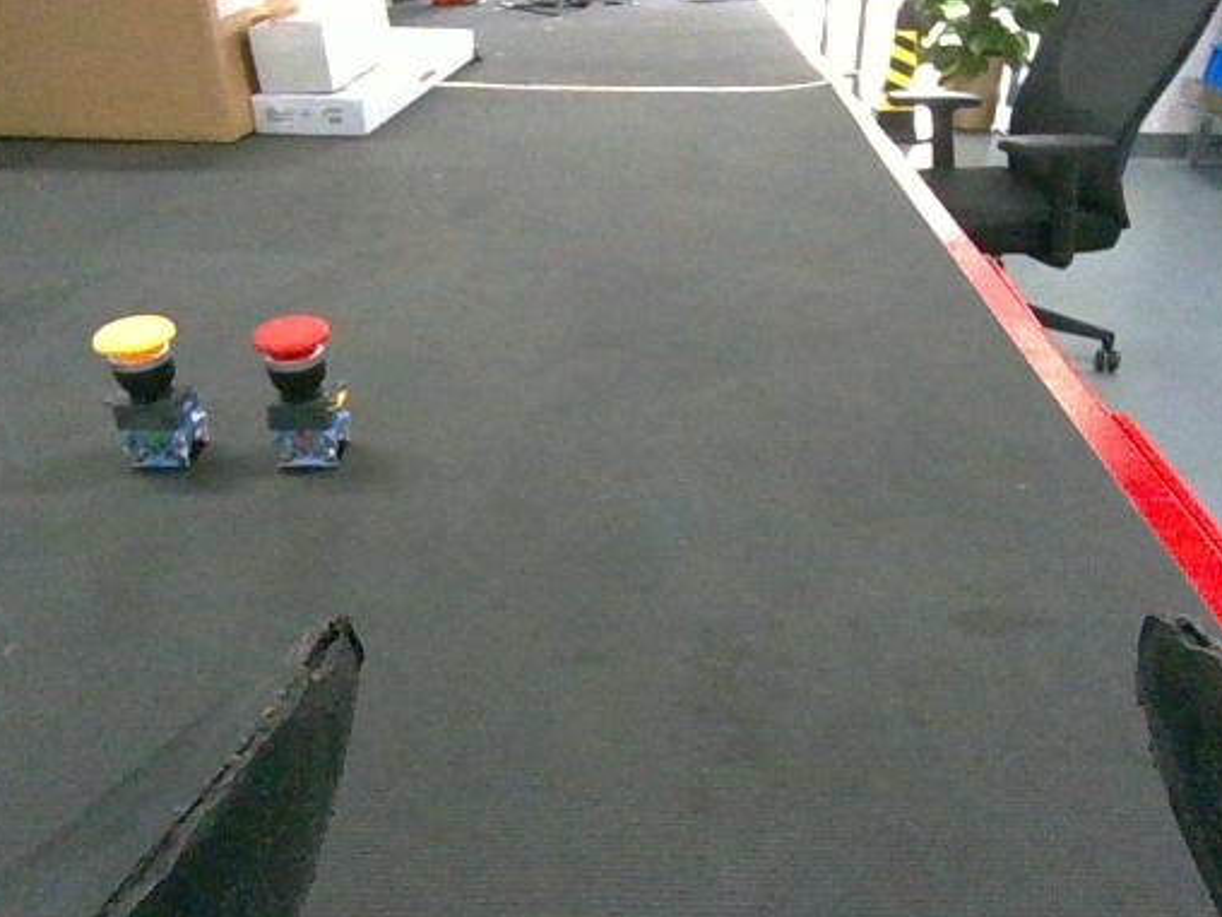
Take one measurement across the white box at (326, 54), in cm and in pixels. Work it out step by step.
Real size ≈ 9.3 cm
Opposite edges: (312, 8), (337, 88)
Size in the image = √((337 − 312)² + (88 − 8)²) = 84 px
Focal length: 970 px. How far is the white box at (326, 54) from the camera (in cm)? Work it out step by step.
Depth = focal length × real size ÷ size in the image = 970 × 9.3 ÷ 84 = 107.4 cm
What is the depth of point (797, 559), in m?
0.47
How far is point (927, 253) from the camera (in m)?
0.85
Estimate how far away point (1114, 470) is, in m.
0.54
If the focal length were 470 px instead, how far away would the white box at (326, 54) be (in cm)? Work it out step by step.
Depth = focal length × real size ÷ size in the image = 470 × 9.3 ÷ 84 = 52.0 cm
